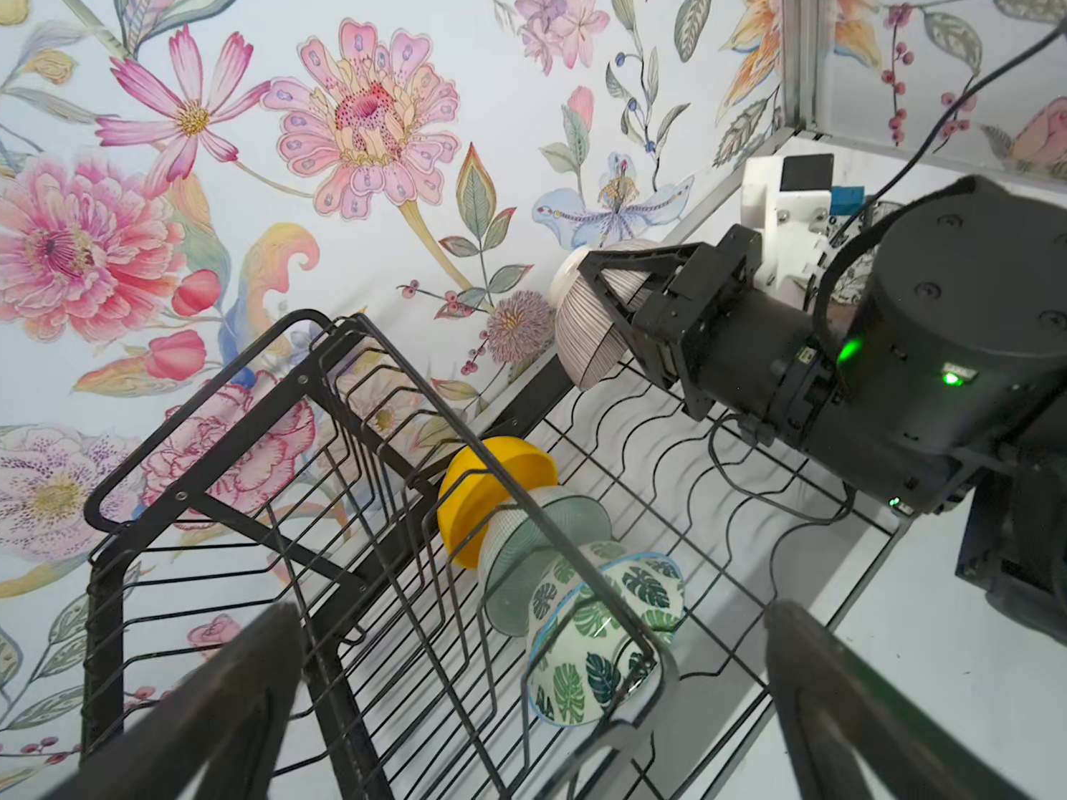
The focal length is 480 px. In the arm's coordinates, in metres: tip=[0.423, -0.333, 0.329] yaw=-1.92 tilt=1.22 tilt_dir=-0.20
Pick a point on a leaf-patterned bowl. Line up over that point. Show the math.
Leaf-patterned bowl: pixel (591, 654)
Spot straight below the gripper: (711, 753)
Gap right in the picture ~ -0.046 m
Gap up in the picture ~ 0.039 m
Picture right, in the arm's axes = (cos(yaw), sin(yaw)) = (cos(-1.92), sin(-1.92)) = (-0.342, -0.940)
Picture up, in the arm's axes = (-sin(yaw), cos(yaw)) = (0.940, -0.342)
Move = gap right * picture right + gap up * picture up = -0.046 * (-0.342, -0.940) + 0.039 * (0.940, -0.342) = (0.052, 0.030) m
New position = tip + move = (0.423, -0.333) + (0.052, 0.030) = (0.475, -0.303) m
Length of the move = sqrt(0.052**2 + 0.030**2) = 0.060 m
Lined up before moving (within 0.02 m)? 0.060 >= 0.02, so no
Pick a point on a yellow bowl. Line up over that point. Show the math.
Yellow bowl: pixel (481, 493)
Spot straight below the gripper: (711, 753)
Gap right in the picture ~ -0.123 m
Gap up in the picture ~ 0.147 m
Picture right, in the arm's axes = (cos(yaw), sin(yaw)) = (cos(-1.92), sin(-1.92)) = (-0.342, -0.940)
Picture up, in the arm's axes = (-sin(yaw), cos(yaw)) = (0.940, -0.342)
Move = gap right * picture right + gap up * picture up = -0.123 * (-0.342, -0.940) + 0.147 * (0.940, -0.342) = (0.180, 0.065) m
New position = tip + move = (0.423, -0.333) + (0.180, 0.065) = (0.603, -0.268) m
Length of the move = sqrt(0.180**2 + 0.065**2) = 0.191 m
Lined up before moving (within 0.02 m)? 0.191 >= 0.02, so no
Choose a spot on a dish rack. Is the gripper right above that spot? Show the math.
Dish rack: pixel (414, 717)
Spot straight below the gripper: (711, 753)
Gap right in the picture ~ -0.230 m
Gap up in the picture ~ 0.033 m
Picture right, in the arm's axes = (cos(yaw), sin(yaw)) = (cos(-1.92), sin(-1.92)) = (-0.342, -0.940)
Picture up, in the arm's axes = (-sin(yaw), cos(yaw)) = (0.940, -0.342)
Move = gap right * picture right + gap up * picture up = -0.230 * (-0.342, -0.940) + 0.033 * (0.940, -0.342) = (0.110, 0.205) m
New position = tip + move = (0.423, -0.333) + (0.110, 0.205) = (0.533, -0.128) m
Length of the move = sqrt(0.110**2 + 0.205**2) = 0.233 m
Lined up (within 0.02 m)? 0.233 >= 0.02, so no
